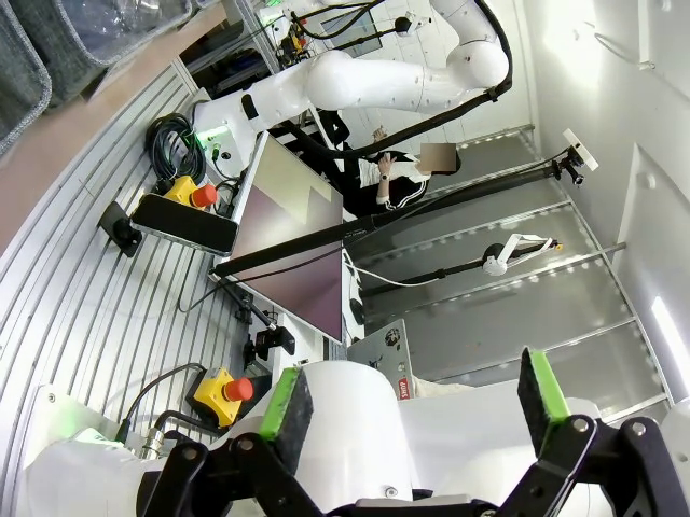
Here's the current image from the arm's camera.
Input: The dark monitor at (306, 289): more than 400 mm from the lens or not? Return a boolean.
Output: True
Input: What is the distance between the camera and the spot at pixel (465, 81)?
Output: About 685 mm
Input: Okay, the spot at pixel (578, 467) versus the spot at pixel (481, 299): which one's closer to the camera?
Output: The spot at pixel (578, 467)
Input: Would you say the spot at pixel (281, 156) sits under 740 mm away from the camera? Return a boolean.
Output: False
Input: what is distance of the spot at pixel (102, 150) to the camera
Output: About 546 mm
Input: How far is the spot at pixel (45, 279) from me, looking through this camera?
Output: About 397 mm
